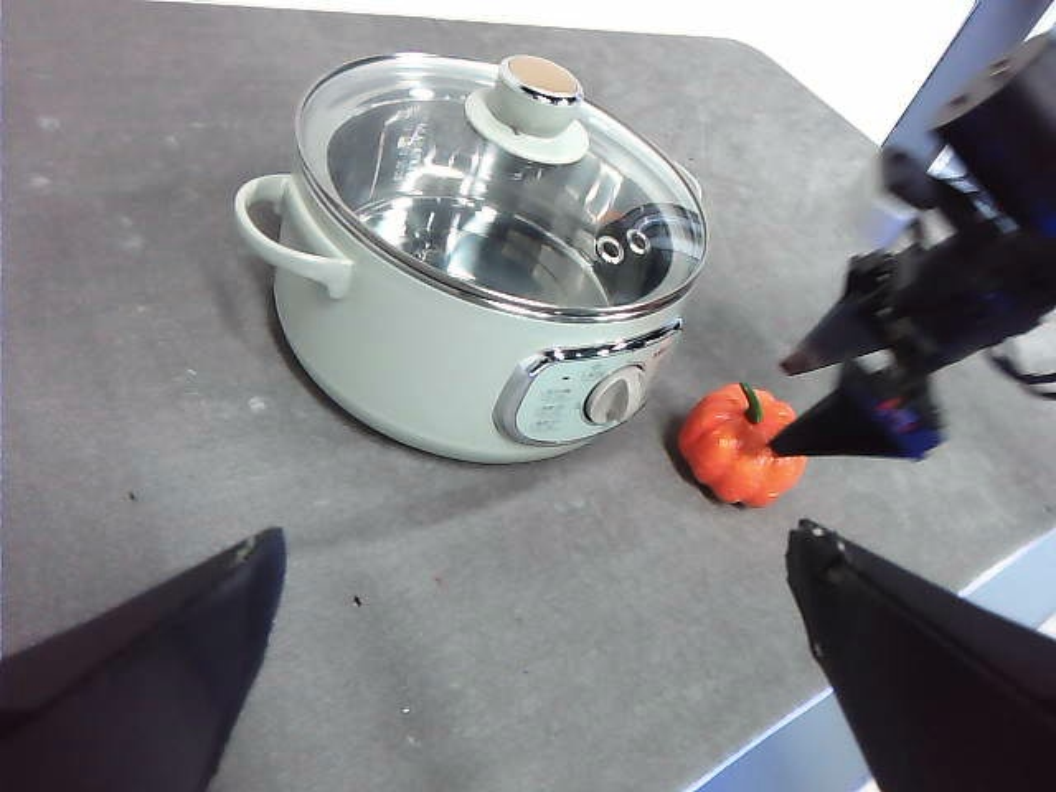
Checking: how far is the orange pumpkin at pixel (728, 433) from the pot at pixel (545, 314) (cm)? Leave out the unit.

17.8

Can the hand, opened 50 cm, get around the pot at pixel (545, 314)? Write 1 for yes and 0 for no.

1

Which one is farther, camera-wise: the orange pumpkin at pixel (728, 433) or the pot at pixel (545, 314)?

orange pumpkin

